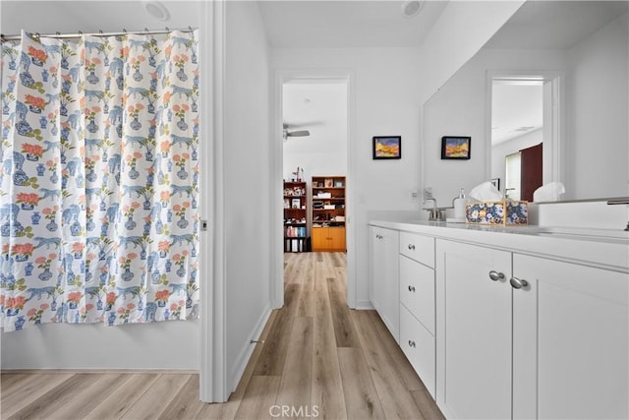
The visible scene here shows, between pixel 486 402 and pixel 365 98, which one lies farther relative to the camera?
pixel 365 98

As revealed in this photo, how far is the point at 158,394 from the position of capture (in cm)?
123

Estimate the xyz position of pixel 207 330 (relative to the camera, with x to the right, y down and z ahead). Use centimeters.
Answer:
(-52, 59, 116)

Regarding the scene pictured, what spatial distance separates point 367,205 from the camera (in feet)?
7.96

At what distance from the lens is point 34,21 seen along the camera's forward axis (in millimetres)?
1600

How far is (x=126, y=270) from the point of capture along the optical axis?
140 cm

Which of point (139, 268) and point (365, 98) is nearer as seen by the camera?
point (139, 268)

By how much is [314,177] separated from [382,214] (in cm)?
398

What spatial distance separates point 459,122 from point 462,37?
581 millimetres

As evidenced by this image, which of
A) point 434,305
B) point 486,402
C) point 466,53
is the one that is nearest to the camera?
point 486,402

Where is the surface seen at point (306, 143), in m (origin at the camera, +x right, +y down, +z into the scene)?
(-0.20, -1.59, 5.61)

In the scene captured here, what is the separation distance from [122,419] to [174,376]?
0.98 ft

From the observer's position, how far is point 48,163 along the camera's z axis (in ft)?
4.73

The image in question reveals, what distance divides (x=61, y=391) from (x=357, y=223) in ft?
7.49

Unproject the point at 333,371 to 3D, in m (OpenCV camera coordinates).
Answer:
(0.11, 0.95, 1.39)

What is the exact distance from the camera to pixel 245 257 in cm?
155

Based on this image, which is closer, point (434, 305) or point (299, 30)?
point (434, 305)

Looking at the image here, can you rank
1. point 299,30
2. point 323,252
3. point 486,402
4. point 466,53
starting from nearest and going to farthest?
point 486,402 → point 466,53 → point 299,30 → point 323,252

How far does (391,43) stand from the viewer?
2344 millimetres

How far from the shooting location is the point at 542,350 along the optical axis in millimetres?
611

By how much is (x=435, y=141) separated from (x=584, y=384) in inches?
76.5

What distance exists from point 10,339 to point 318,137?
16.0 ft

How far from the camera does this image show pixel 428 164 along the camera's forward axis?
223cm
